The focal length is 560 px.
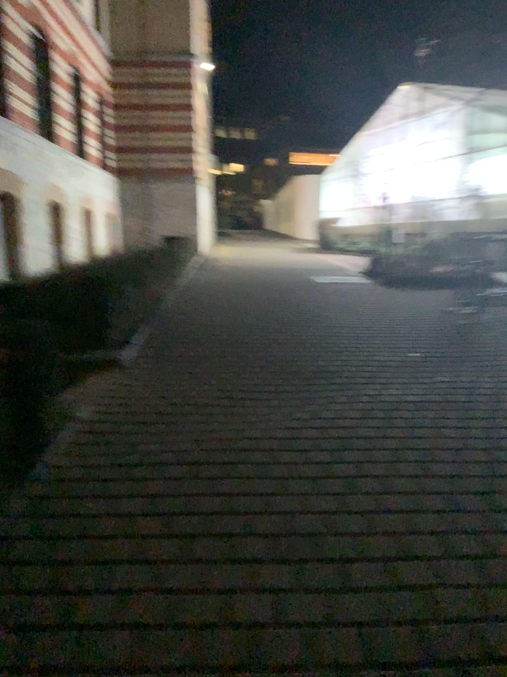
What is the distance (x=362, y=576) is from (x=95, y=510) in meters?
1.35

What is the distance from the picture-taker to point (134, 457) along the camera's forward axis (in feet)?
11.5

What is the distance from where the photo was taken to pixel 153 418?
4.24 m

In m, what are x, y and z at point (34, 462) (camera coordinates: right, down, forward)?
(-1.31, 0.79, 3.38)

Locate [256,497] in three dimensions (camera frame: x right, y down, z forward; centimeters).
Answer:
(2, 89, 302)

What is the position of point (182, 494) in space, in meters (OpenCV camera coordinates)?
(-0.38, 0.88, 3.03)

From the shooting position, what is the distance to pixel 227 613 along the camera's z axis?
6.97 feet

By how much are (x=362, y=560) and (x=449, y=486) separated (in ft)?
3.06

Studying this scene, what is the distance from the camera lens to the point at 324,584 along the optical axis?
2.30m

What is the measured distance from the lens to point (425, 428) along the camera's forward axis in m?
4.03

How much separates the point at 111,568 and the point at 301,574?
802mm

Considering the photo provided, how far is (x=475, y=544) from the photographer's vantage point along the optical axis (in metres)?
2.60

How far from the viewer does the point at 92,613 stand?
2.11 meters

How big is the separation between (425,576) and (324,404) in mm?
2242

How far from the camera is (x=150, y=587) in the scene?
7.43 ft

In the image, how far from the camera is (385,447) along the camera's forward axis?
3.69 meters
